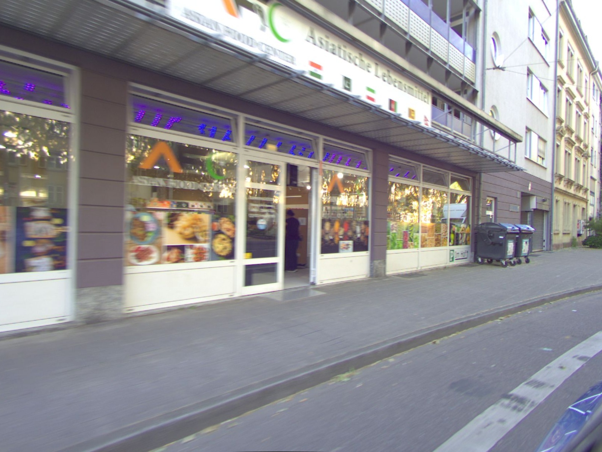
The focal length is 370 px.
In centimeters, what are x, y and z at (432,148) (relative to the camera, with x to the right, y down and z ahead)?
(343, -195, 995)

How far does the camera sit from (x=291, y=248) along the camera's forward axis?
9469 mm

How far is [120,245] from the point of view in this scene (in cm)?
462

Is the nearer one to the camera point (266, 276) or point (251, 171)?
point (266, 276)

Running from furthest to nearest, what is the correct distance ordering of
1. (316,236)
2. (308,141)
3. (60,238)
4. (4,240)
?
1. (308,141)
2. (316,236)
3. (60,238)
4. (4,240)

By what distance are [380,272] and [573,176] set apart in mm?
23472

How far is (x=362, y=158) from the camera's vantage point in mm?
9679

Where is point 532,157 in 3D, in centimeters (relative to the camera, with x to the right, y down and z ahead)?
(1127, -323, 1883)

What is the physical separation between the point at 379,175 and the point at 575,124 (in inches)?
1006

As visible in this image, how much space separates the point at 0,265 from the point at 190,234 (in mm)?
2308

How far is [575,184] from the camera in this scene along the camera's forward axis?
27.1 metres

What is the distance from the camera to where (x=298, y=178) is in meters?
10.1

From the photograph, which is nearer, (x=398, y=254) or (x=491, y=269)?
(x=398, y=254)

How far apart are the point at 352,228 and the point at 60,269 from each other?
5.77 metres

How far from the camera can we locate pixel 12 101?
12.7 feet

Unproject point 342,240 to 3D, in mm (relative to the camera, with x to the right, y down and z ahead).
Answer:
(893, 311, 8202)

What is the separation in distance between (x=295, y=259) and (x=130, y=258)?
5.23 meters

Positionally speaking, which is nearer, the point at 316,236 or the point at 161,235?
the point at 161,235

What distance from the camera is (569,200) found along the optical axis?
86.2ft

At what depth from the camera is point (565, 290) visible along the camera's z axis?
877 centimetres

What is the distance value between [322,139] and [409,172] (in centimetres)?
529

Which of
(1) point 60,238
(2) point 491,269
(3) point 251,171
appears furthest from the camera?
(3) point 251,171

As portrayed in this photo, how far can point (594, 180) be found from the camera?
3309 cm
